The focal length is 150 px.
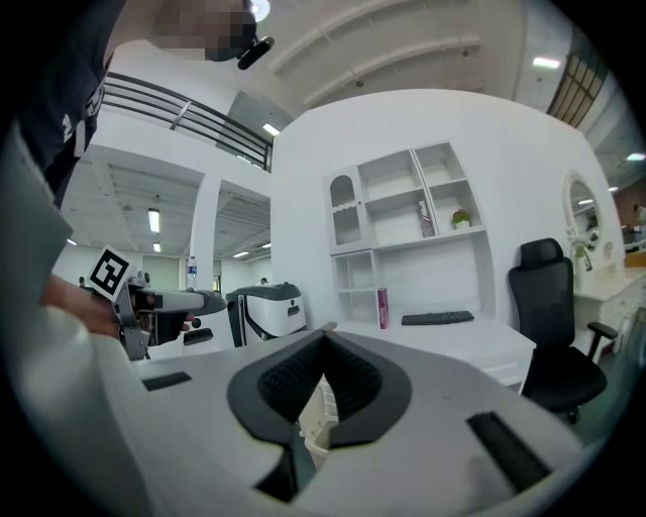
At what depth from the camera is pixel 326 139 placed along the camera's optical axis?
5.537 ft

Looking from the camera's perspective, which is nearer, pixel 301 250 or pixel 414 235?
pixel 414 235

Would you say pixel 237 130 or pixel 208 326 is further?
pixel 237 130

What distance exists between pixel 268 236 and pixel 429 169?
448.7cm

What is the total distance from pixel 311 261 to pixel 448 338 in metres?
1.368

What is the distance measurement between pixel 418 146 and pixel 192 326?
5.932ft

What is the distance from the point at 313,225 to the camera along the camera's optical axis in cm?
167.5

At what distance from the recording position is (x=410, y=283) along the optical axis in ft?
3.546

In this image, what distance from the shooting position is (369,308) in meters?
1.216

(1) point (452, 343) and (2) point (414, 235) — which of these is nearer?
(1) point (452, 343)

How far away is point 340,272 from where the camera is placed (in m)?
1.170

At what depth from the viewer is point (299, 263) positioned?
1762 millimetres

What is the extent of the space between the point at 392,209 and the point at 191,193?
9.653 feet

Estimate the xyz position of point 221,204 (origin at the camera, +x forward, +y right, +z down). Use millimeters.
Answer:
(2304, -1794, -893)

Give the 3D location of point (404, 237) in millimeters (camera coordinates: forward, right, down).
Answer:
(1105, 629, -137)

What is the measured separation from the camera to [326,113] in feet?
5.739

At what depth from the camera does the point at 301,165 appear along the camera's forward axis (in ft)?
6.245
